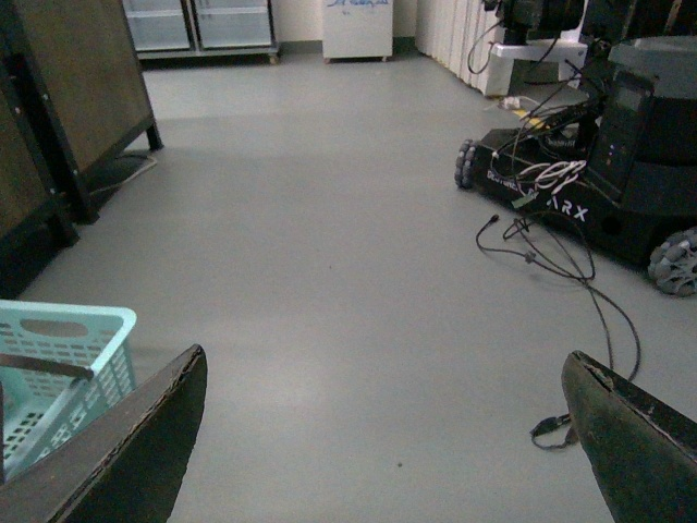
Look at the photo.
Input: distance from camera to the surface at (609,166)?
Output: 906 mm
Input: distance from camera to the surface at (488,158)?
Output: 1283 mm
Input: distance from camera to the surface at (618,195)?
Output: 879 mm
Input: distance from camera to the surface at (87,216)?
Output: 1280 mm
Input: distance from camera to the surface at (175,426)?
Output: 83 mm
